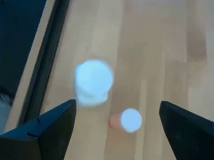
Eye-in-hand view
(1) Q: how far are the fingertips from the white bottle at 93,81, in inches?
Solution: 2 inches
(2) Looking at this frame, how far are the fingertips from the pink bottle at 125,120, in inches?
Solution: 3 inches
